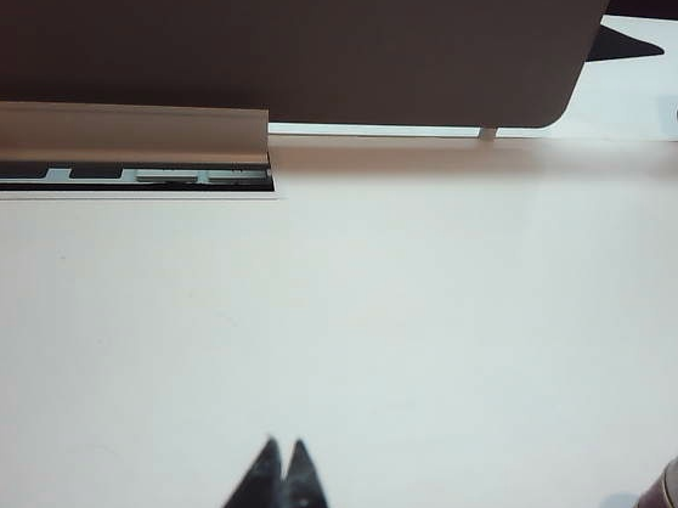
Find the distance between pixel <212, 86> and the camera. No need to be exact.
65 cm.
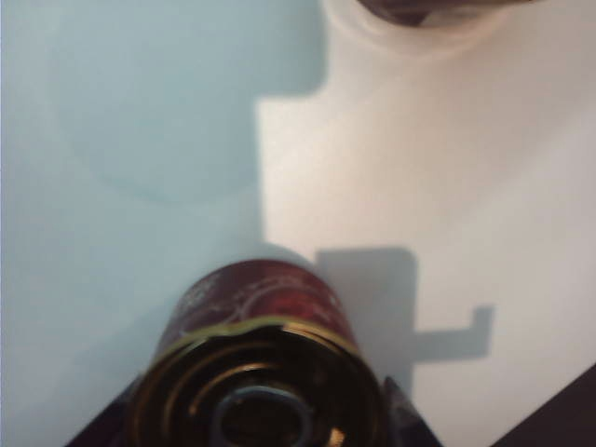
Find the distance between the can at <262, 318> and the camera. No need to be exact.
9 cm.
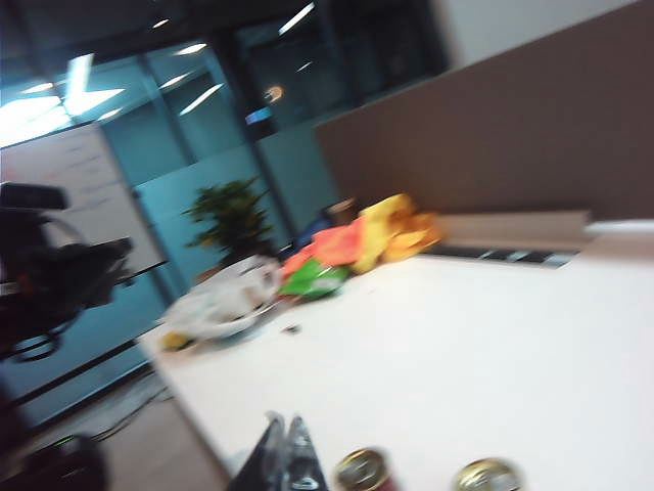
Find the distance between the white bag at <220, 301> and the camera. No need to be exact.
94 cm.
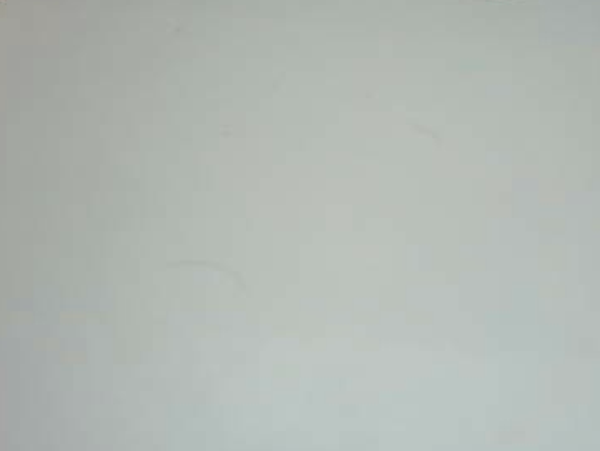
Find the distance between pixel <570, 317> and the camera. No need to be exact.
27 cm.
